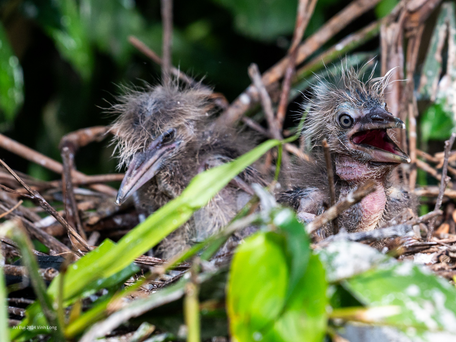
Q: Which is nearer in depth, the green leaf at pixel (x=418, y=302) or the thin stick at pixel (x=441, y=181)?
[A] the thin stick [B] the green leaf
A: B
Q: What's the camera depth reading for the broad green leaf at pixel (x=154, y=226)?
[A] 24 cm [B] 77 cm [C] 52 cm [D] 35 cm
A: D
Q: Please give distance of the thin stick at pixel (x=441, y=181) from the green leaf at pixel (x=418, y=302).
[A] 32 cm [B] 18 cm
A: B
